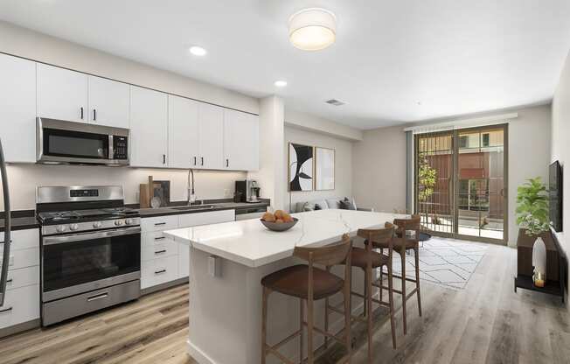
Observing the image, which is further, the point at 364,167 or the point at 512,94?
the point at 364,167

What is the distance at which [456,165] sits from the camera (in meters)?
6.09

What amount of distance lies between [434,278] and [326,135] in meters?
3.95

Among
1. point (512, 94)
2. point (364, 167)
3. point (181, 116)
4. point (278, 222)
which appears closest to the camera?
point (278, 222)

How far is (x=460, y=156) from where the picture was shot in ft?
19.9

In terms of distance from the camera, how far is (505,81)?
3.92 metres

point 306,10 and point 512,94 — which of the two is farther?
point 512,94

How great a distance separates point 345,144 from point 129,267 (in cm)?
594

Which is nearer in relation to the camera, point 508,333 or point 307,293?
point 307,293

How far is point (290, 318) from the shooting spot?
79.0 inches

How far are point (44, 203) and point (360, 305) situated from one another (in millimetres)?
3295

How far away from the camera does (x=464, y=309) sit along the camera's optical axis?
2.90m

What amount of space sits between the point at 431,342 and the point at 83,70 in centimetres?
413

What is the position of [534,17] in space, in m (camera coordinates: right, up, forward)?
(2.12, 1.40, 2.42)

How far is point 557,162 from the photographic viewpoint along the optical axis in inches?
135

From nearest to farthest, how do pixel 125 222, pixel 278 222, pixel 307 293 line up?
1. pixel 307 293
2. pixel 278 222
3. pixel 125 222

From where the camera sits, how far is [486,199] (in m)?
5.77

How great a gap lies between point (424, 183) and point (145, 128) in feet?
19.2

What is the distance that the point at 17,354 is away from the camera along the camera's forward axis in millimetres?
2131

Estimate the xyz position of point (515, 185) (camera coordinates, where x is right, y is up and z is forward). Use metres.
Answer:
(4.31, -0.07, 5.34)

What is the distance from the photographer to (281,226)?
6.97ft

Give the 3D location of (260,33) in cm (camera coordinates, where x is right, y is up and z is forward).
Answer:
(-23, 141, 271)

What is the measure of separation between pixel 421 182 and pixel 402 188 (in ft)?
1.45
